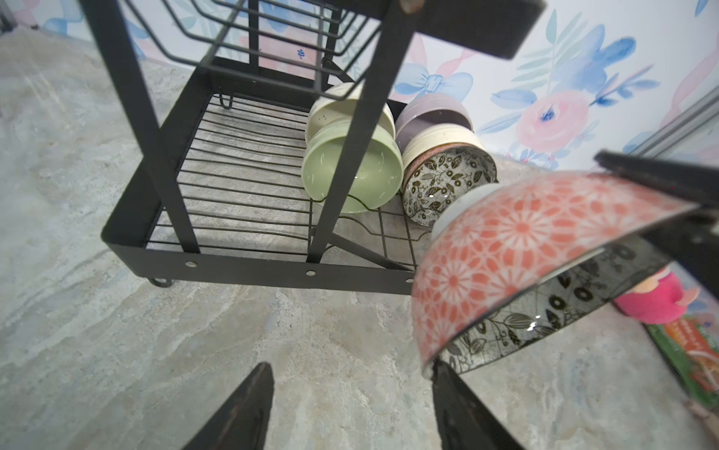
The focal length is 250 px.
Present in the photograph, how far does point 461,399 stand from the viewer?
7.5 cm

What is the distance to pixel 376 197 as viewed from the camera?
12.40 inches

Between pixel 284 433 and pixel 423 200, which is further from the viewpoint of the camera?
pixel 423 200

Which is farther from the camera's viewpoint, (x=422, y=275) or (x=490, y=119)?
(x=490, y=119)

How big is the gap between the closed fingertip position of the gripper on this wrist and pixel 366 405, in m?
0.168

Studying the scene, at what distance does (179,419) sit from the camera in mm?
193

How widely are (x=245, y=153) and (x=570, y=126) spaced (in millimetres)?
633

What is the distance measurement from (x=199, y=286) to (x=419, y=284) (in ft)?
0.752

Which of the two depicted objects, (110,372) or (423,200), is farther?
(423,200)

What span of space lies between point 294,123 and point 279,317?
291 mm

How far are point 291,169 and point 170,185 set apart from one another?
0.226m

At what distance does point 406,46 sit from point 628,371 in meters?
0.477

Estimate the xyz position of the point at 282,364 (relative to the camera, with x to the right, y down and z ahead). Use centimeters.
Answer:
(-6.6, 11.5, 23.0)

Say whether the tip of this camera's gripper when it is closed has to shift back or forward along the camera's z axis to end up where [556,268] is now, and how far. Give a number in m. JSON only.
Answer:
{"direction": "back", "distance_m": 0.024}

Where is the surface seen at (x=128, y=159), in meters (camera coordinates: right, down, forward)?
(-0.268, -0.077, 0.297)

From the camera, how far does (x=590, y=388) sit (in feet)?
0.984

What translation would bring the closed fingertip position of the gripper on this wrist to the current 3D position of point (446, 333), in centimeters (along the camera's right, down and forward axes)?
(3.0, -1.8, -1.2)

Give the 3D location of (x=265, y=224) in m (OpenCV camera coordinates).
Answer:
(-0.106, -0.005, 0.299)

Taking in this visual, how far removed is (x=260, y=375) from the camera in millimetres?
83

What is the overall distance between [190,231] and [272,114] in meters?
0.295

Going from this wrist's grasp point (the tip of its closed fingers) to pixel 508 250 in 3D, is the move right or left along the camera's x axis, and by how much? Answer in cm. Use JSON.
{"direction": "right", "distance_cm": 4.9}

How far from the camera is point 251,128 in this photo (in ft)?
1.247

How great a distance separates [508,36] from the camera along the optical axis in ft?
0.303

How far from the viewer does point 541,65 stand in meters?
0.437

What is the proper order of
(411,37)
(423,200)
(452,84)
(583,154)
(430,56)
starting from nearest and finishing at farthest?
(411,37), (423,200), (430,56), (452,84), (583,154)

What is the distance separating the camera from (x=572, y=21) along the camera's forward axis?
0.391 meters

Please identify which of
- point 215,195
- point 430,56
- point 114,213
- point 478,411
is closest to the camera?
point 478,411
